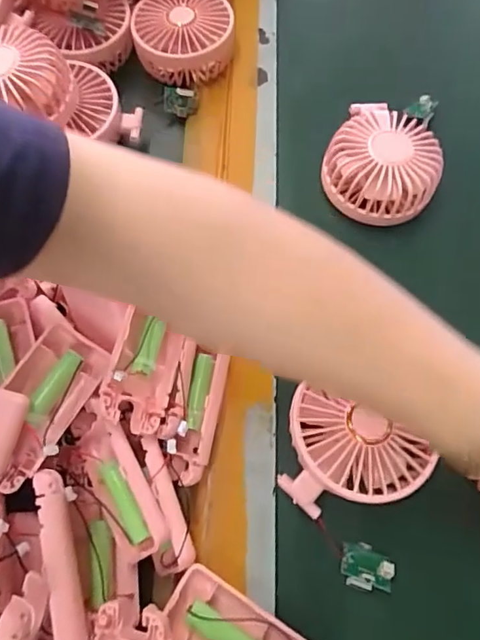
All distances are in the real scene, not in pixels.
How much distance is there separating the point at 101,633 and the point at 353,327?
0.704ft

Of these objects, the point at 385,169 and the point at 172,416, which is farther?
the point at 385,169

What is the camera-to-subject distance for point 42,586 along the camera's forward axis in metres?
0.271

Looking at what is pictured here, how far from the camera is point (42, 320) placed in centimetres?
33.2

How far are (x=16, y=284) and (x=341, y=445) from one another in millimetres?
237

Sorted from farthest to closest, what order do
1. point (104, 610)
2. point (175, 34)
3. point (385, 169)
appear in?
point (175, 34) > point (385, 169) > point (104, 610)

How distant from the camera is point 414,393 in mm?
234

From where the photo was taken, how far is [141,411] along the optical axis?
0.316m

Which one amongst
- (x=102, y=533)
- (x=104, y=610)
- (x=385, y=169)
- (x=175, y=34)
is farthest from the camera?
(x=175, y=34)

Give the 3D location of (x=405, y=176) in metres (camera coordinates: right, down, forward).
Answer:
(0.123, -0.108, 0.380)

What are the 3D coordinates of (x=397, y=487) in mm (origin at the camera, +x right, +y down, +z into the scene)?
(91, 96, 309)

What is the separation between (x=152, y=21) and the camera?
1.370 ft

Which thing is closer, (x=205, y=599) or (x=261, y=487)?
(x=205, y=599)

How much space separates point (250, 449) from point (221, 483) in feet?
0.093

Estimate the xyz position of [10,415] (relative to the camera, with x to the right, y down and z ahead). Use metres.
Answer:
(-0.128, 0.053, 0.286)

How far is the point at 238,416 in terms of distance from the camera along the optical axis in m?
0.347

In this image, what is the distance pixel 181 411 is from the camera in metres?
0.325

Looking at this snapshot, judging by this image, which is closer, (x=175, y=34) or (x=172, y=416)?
(x=172, y=416)

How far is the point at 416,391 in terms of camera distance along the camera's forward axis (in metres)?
0.232

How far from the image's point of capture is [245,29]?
457 millimetres

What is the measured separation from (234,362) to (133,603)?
6.11 inches

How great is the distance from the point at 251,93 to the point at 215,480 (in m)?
0.325

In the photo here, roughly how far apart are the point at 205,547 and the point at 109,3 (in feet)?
1.415
